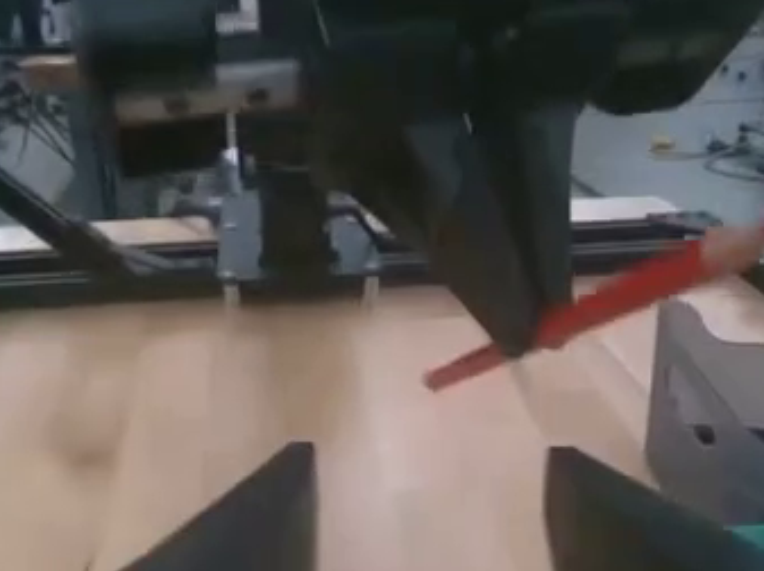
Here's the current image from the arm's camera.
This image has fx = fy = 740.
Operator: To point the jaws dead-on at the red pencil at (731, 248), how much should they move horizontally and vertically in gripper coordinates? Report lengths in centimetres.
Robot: 5.4 right and 3.1 up
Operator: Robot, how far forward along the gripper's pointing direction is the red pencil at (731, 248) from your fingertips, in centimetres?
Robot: 3.1
